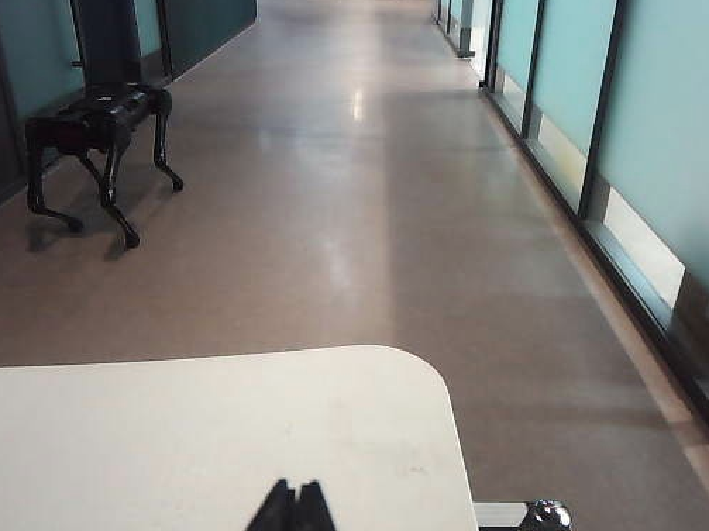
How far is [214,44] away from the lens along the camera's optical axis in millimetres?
4640

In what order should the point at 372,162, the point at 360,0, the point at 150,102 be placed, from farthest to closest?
the point at 360,0 → the point at 372,162 → the point at 150,102

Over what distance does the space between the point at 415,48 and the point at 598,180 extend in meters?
3.14

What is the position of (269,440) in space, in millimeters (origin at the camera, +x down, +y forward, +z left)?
(95, 351, 46)

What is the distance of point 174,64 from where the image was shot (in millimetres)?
3968

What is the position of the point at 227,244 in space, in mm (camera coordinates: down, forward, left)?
(-71, 2141, 423)

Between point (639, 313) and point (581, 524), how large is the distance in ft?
2.44

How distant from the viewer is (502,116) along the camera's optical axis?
3391mm

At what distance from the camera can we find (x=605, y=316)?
69.52 inches

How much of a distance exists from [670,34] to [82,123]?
1634mm

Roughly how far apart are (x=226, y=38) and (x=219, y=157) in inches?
93.41

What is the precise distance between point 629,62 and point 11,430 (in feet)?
6.20

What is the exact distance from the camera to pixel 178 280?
1.93 metres

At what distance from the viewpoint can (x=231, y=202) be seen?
2.45m

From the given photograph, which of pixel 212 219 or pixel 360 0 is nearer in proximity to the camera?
pixel 212 219

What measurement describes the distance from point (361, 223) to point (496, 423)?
1072 mm

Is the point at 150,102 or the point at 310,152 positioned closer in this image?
the point at 150,102

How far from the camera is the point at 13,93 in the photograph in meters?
2.43

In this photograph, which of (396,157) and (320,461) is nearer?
(320,461)

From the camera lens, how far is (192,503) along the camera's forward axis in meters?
0.31

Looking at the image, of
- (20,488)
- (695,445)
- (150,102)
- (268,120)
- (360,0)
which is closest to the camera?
(20,488)

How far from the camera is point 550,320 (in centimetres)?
175.1

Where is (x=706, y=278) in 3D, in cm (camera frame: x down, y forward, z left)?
(2.8, 140.9, -77.5)
